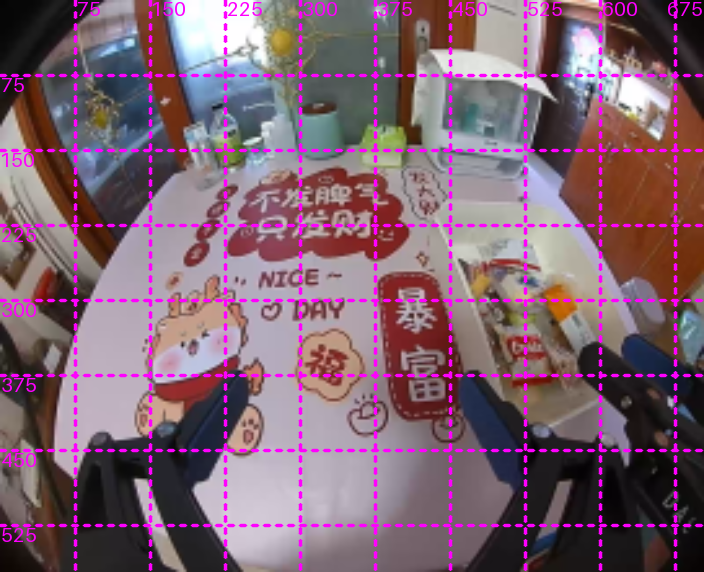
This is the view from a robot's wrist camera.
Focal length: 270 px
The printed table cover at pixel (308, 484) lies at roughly 24 cm from the camera.
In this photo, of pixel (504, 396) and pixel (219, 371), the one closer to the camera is pixel (504, 396).
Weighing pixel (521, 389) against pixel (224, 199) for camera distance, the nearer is pixel (521, 389).
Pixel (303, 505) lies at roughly 22 cm from the camera.
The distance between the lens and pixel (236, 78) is 49 cm.
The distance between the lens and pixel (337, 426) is 28 cm.
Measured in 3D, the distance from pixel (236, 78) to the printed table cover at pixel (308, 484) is 86 cm.
